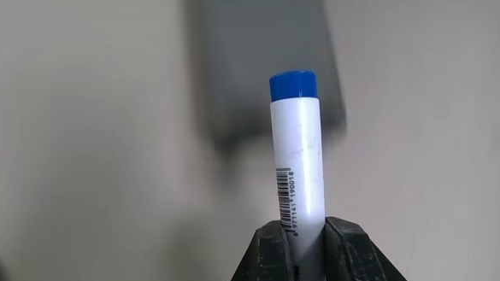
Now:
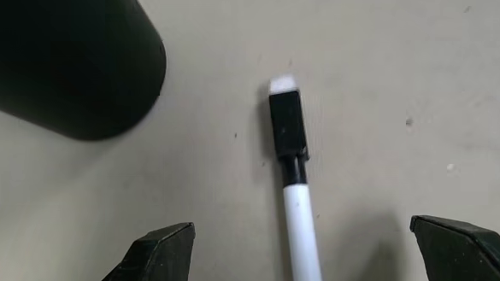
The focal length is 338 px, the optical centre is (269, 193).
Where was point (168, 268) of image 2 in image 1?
on the gripper
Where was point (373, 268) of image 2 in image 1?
out of view
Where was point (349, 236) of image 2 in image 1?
out of view
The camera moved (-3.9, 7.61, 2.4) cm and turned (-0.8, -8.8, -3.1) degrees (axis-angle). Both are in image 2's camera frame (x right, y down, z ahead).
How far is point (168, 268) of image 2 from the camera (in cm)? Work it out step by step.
Same point in image 1: it moves with the camera, so can't triangulate
Estimated depth ≈ 7.9 cm
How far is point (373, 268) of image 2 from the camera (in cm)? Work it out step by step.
Same point in image 1: out of view, so can't triangulate
Estimated depth ≈ 12.2 cm
